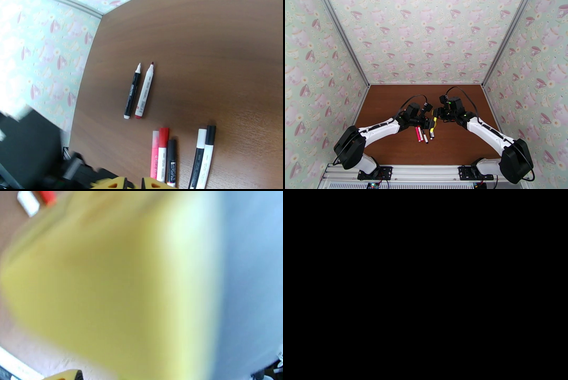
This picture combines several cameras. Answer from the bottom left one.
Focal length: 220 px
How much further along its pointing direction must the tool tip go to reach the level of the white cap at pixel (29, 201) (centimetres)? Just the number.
19.4
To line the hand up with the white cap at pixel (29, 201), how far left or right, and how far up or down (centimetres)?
left: 11.0 / up: 4.1
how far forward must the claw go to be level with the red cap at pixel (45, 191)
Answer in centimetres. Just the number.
22.0
